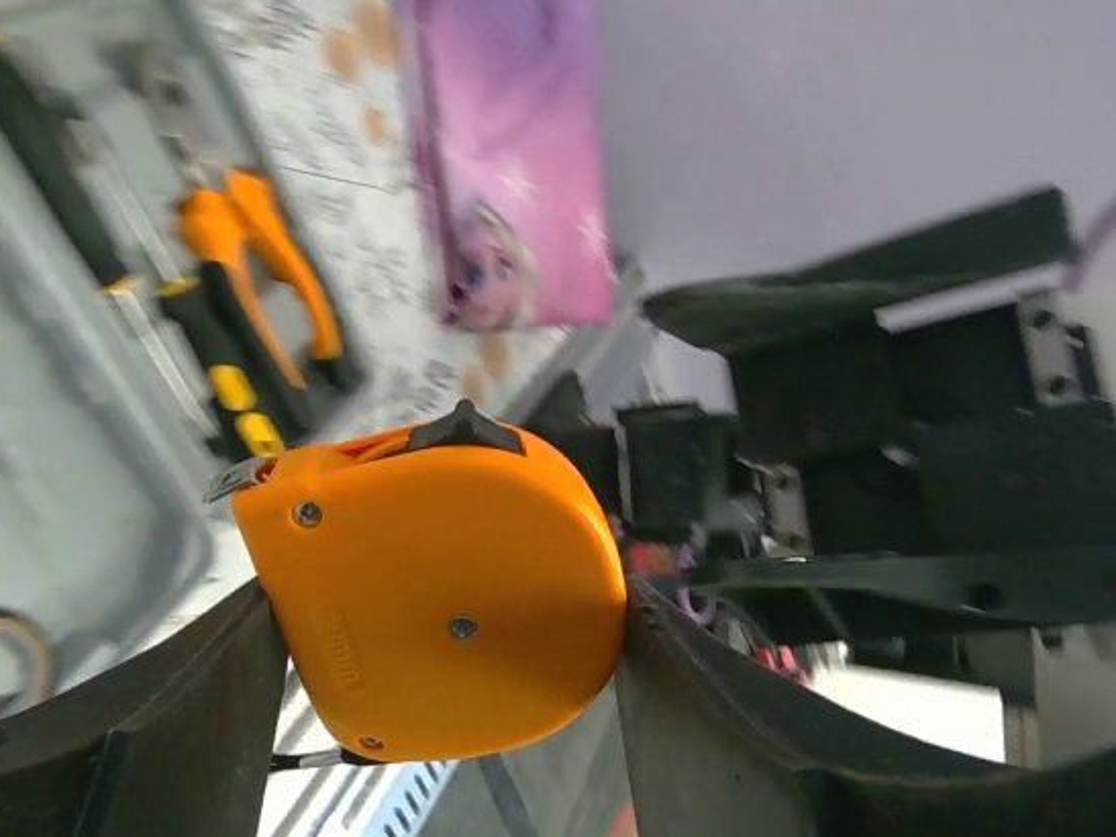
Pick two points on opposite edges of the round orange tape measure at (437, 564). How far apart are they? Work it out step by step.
Real size: about 6.0 cm
Edge pixels: (373, 435), (526, 744)
Apparent size = sqrt((526 - 373)^2 + (744 - 435)^2) = 345 px
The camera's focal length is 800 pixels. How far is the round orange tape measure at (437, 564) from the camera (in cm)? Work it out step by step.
Distance from the camera = focal length * real size / apparent size = 800 * 6.0 / 345 = 13.9 cm
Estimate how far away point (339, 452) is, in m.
0.130
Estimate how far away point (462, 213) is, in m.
0.472
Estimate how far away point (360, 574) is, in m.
0.127
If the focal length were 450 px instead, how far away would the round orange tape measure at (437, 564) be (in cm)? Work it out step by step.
Distance from the camera = focal length * real size / apparent size = 450 * 6.0 / 345 = 7.8 cm
